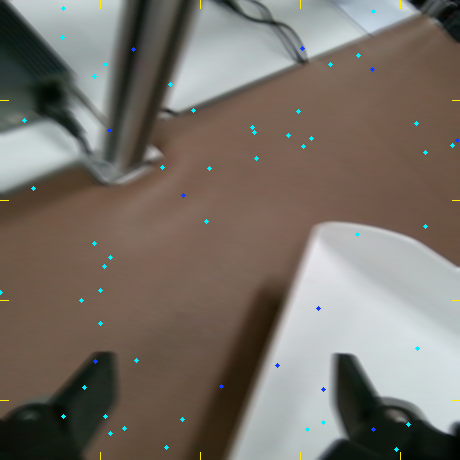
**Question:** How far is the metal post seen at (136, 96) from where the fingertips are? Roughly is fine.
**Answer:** I'd put it at 25 cm.

